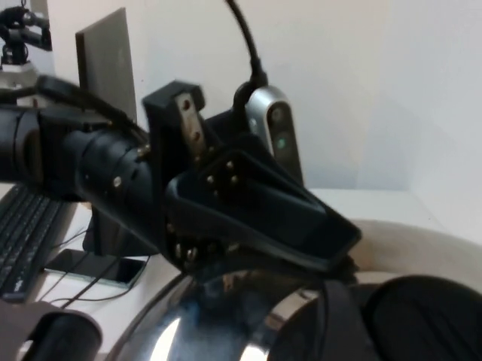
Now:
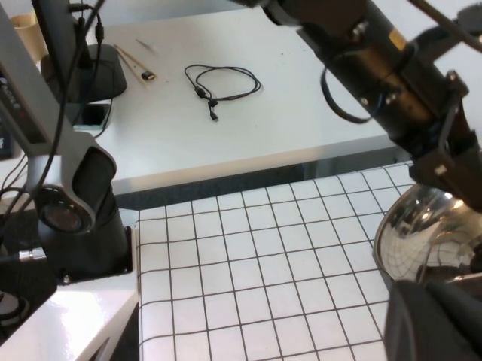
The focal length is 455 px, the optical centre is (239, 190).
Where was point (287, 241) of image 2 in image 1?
out of view
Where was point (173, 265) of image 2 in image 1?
out of view
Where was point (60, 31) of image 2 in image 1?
hidden
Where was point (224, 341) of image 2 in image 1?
out of view
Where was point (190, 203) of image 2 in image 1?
out of view
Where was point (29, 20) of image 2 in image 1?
hidden
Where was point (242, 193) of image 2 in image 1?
out of view
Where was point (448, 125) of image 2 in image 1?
moved
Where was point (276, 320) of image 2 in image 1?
out of view
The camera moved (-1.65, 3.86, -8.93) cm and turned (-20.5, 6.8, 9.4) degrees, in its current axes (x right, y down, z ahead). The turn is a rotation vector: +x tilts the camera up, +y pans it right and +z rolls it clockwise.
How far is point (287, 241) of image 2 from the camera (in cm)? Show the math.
Match in image 1: out of view, so can't triangulate
Depth: about 63.7 cm
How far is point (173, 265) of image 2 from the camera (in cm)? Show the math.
Match in image 1: out of view, so can't triangulate
Depth: about 61.2 cm
